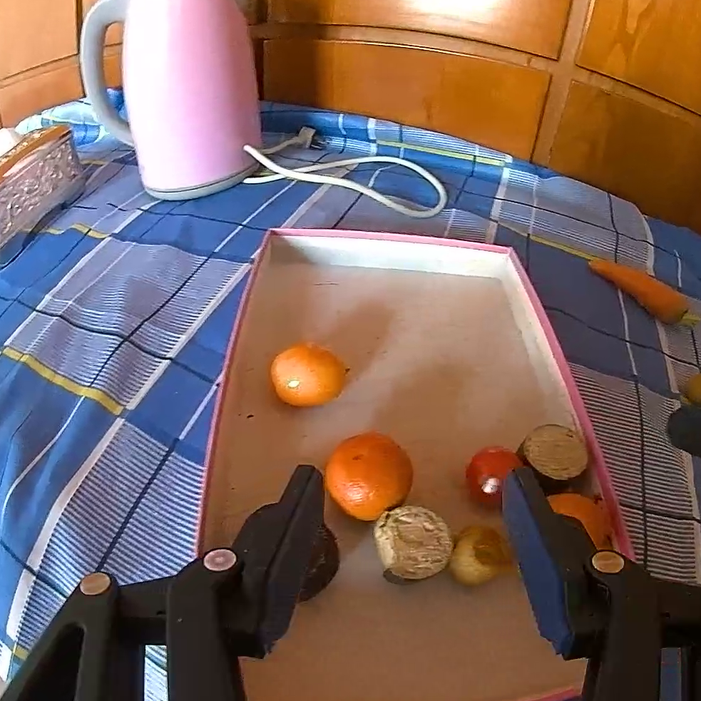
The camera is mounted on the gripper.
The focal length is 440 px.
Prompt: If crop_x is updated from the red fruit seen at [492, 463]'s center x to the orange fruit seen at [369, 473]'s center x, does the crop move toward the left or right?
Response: left

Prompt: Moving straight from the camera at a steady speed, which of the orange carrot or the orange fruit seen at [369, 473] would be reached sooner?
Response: the orange fruit

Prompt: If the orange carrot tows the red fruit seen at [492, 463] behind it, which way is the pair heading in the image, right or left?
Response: right

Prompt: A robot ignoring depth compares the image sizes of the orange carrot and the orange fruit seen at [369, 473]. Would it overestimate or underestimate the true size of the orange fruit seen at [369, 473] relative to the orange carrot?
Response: overestimate

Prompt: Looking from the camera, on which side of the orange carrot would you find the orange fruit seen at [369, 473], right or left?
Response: left

